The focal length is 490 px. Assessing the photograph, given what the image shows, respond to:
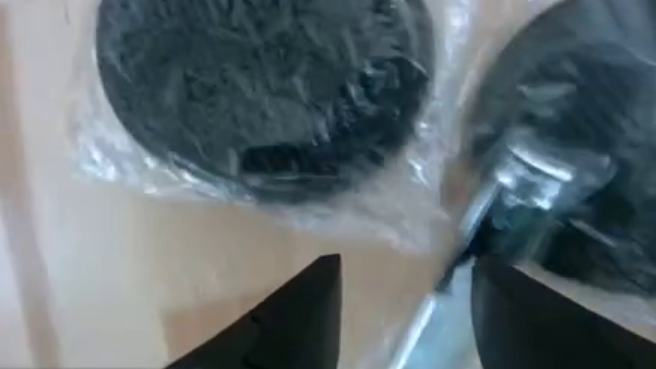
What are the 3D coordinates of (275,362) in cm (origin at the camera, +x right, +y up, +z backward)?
(-0.6, -2.2, -6.2)

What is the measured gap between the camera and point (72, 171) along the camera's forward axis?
0.486 feet

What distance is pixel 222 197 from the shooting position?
0.135m

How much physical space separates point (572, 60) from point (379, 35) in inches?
1.84

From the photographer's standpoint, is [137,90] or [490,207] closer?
[490,207]

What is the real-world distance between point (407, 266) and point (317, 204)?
0.029 m

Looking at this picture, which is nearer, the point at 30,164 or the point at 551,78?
the point at 551,78

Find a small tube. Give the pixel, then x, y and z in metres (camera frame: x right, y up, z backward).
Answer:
(439, 336), at (0.029, -0.039, -0.123)

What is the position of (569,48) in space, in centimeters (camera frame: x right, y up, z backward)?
(5.7, 3.2, -11.1)

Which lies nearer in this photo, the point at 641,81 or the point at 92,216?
the point at 641,81

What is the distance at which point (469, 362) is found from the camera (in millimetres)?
125

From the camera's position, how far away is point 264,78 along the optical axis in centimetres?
12.5

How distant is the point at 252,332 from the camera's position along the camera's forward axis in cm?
7.0

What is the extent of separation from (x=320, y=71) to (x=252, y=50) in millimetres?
18

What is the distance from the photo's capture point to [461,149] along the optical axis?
0.399ft

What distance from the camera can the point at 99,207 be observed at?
0.146m

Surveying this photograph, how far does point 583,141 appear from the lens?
0.109 metres
